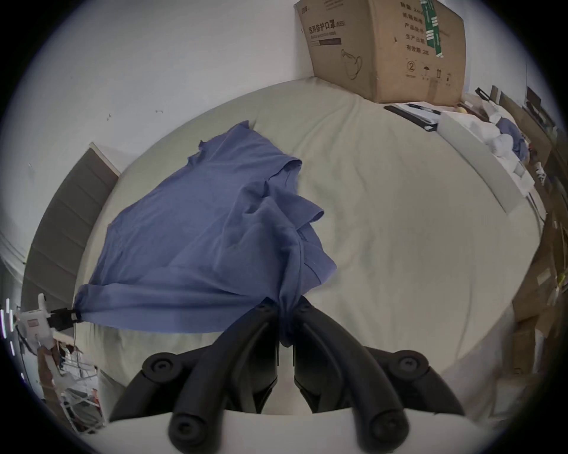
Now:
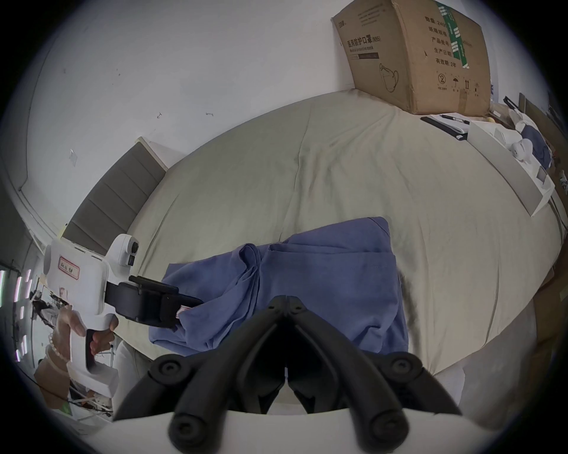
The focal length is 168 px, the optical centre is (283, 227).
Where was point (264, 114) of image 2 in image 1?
[216, 107]
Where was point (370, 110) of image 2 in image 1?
[328, 99]
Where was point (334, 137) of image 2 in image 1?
[285, 131]
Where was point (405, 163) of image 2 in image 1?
[366, 159]
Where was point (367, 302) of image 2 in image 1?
hidden
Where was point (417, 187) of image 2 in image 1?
[379, 188]
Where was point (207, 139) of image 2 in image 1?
[158, 137]
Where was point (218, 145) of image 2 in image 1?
[167, 145]
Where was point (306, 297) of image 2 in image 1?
hidden
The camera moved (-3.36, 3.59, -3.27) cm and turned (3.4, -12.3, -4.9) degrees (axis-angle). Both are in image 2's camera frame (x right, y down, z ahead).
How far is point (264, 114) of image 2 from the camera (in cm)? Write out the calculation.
In image 1: (216, 107)
Lens distortion: too large to triangulate
Depth: about 86.0 cm
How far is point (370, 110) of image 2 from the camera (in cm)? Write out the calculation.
In image 1: (328, 99)
Lens distortion: too large to triangulate
Depth: about 45.4 cm
